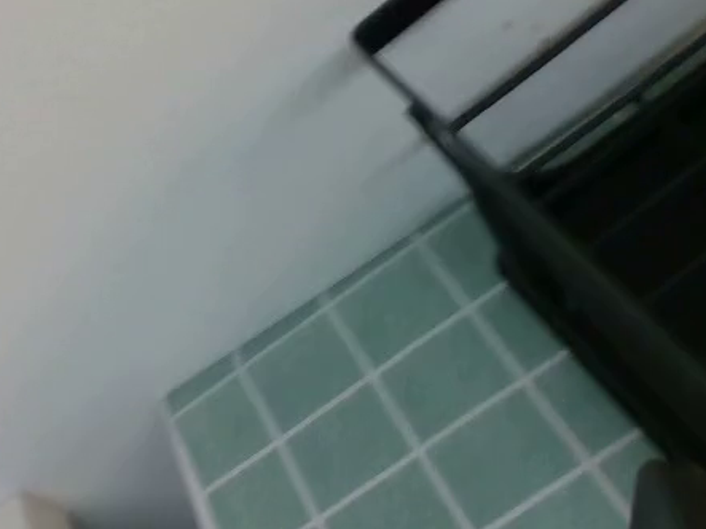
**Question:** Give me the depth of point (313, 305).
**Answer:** 18.8 inches.

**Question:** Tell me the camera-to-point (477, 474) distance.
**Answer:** 15.3 inches.

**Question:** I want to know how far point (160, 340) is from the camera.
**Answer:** 17.4 inches.

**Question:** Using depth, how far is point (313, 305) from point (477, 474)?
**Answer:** 5.1 inches.

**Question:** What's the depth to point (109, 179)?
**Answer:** 14.7 inches.

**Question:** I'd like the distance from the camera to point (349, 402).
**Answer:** 17.4 inches.

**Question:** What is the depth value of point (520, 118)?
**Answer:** 17.8 inches.

